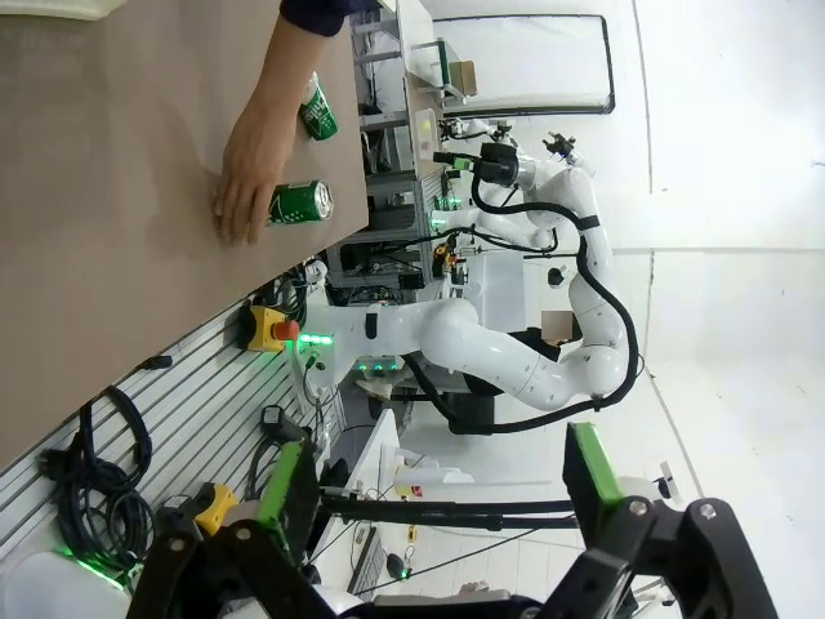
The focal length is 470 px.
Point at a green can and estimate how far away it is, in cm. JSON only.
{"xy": [299, 203], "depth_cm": 54.4}
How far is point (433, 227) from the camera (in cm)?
269.8
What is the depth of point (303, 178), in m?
0.786
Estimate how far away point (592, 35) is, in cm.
346.4
